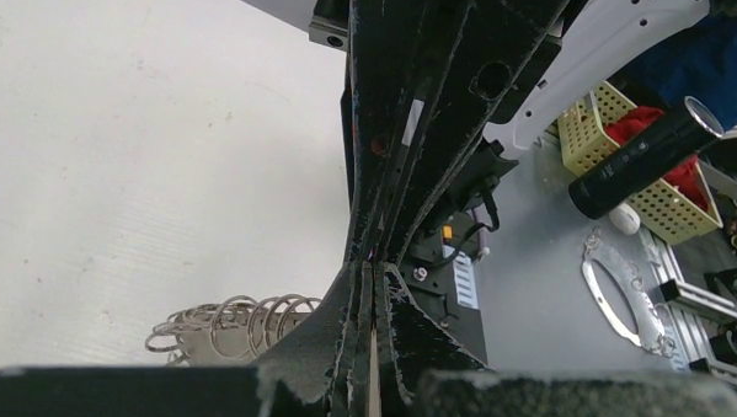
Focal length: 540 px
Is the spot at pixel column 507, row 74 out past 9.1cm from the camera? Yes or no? yes
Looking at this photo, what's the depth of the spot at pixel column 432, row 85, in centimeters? 13.8cm
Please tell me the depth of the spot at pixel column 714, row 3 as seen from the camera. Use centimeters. 38.7cm
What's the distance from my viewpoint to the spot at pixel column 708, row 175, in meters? 3.546m
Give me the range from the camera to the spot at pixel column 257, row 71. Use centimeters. 60.5cm
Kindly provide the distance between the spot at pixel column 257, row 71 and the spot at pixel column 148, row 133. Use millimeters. 168mm
